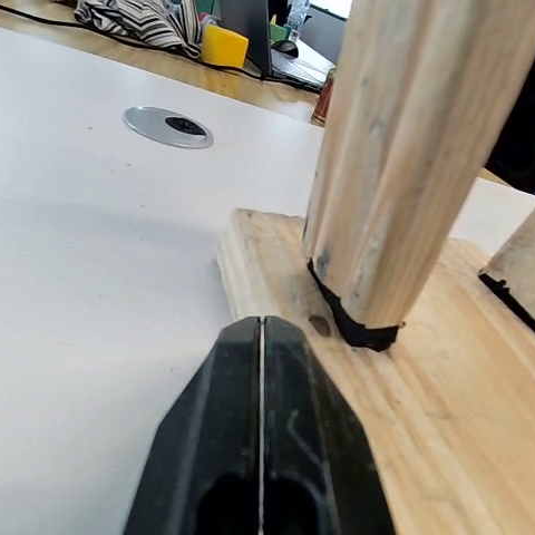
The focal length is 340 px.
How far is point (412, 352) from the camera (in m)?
0.118
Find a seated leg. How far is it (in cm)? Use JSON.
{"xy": [411, 144], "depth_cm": 8.2}
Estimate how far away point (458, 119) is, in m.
0.078
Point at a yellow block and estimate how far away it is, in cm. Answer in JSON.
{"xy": [226, 46], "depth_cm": 48.9}
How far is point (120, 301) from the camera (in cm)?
12.0
